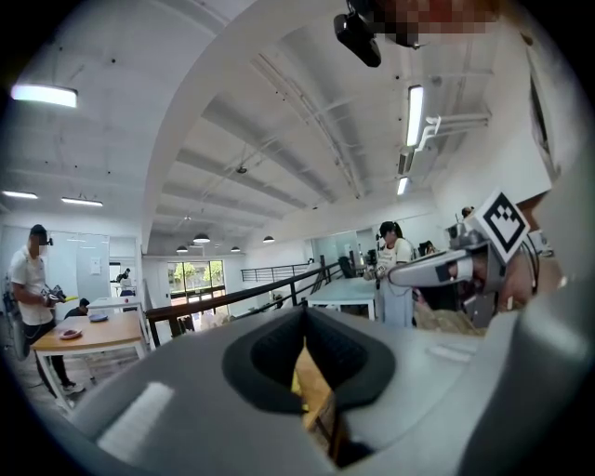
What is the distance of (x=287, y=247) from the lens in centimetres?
668.8

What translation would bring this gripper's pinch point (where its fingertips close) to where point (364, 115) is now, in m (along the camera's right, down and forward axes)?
(1.124, -2.256, 1.823)

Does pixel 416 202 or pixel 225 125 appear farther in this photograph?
pixel 416 202

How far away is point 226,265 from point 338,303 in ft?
22.27

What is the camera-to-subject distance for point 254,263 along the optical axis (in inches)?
292.95

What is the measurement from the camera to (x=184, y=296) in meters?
5.30

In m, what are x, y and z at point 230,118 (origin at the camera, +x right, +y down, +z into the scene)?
(-1.243, -2.069, 1.842)

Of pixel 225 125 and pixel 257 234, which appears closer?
pixel 225 125

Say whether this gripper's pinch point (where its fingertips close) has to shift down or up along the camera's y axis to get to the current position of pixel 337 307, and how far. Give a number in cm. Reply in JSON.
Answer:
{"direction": "down", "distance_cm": 130.6}

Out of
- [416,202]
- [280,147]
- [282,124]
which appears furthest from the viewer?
[416,202]

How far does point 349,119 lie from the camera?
204.7cm

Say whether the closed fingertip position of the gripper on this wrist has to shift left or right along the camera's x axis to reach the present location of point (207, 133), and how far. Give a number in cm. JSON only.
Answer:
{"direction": "left", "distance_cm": 184.1}

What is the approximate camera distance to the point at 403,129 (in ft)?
6.86

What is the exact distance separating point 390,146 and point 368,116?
3.787 feet

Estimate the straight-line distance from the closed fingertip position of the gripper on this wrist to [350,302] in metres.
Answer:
1.52

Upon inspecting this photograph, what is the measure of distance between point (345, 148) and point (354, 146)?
208 mm

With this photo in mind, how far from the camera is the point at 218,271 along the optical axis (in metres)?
6.51

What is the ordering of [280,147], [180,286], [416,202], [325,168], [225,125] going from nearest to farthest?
[225,125] < [280,147] < [325,168] < [416,202] < [180,286]

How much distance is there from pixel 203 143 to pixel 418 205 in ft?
22.96

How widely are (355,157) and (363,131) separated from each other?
879 mm

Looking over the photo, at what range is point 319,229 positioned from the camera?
20.623 ft

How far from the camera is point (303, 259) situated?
638.9 centimetres

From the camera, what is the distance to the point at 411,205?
4616mm

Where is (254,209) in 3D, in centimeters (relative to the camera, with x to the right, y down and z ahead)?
(-206.7, -122.4, 586.0)

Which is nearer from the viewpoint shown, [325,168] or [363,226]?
[325,168]

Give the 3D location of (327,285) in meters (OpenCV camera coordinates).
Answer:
(0.422, 0.791, 2.219)

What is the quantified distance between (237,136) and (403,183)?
4245 millimetres
